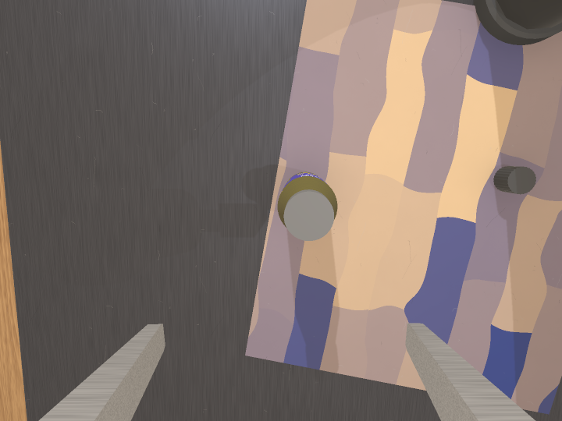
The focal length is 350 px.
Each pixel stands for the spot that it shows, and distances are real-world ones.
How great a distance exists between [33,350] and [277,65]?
15.85 inches

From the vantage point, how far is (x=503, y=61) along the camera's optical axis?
0.316 m

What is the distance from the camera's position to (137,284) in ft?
1.208

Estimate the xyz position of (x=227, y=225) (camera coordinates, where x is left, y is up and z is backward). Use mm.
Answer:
(54, -15, -354)

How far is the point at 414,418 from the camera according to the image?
1.226 ft

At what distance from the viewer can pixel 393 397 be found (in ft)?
1.219

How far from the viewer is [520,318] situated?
0.350 meters

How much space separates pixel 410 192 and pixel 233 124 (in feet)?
0.602

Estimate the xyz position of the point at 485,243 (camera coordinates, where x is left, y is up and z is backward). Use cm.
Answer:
(-20.0, -3.2, -34.1)

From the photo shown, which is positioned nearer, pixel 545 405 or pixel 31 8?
pixel 31 8

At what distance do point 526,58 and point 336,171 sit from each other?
196 millimetres

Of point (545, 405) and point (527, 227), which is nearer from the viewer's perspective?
point (527, 227)

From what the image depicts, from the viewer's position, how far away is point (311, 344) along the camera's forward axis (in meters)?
0.366

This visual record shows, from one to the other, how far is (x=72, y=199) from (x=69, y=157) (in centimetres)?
4.2

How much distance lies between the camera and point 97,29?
0.332m

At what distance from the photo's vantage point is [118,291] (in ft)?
1.215

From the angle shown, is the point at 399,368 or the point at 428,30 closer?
the point at 428,30
